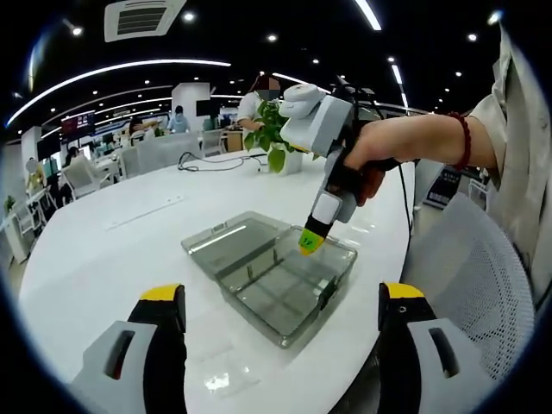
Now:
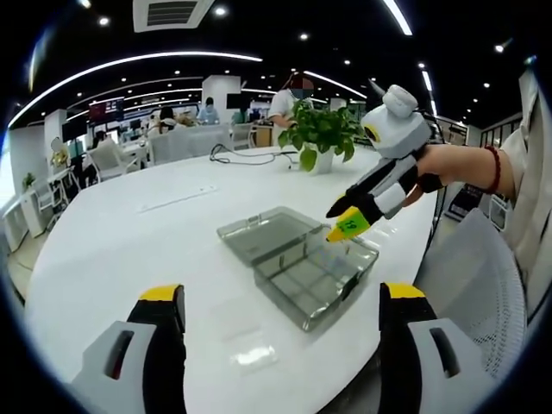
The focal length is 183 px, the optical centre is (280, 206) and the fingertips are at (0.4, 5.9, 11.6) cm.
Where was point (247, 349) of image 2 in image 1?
[221, 371]
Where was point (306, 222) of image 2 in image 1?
[275, 226]
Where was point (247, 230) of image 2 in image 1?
[213, 240]
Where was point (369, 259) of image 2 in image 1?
[348, 259]
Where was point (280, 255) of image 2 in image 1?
[247, 265]
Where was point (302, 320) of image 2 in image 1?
[276, 337]
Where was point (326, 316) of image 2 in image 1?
[305, 328]
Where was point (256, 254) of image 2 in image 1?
[222, 266]
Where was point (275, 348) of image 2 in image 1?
[251, 369]
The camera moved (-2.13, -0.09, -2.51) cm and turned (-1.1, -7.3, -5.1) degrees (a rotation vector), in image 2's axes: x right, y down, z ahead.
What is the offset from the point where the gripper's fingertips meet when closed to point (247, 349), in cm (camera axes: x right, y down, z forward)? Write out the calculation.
Same point in image 1: (221, 371)
Lens distortion: too large to triangulate
Estimated depth ~ 15.7 cm
Right of the camera ~ -3.8 cm
Down from the camera ~ 16.3 cm
Offset = (right, down, depth) - fingertips = (-3.8, 16.3, 15.7) - (0.4, 5.9, 11.6) = (-4.2, 10.4, 4.1) cm
Between the fingers? no
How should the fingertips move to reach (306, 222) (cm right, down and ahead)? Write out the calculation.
Same point in image 1: (275, 226)
Lens distortion: small
Without the rotation = (275, 226) rotated by (1.1, 7.3, 5.1) degrees = (297, 223)
Shift in x = 297 - 306 = -9 px, too small to triangulate
Estimated depth ~ 35.1 cm
Right of the camera ~ 5.1 cm
Down from the camera ~ 3.3 cm
Offset = (right, down, depth) - fingertips = (5.1, 3.3, 35.1) - (0.4, 5.9, 11.6) = (4.7, -2.6, 23.5) cm
Between the fingers? no
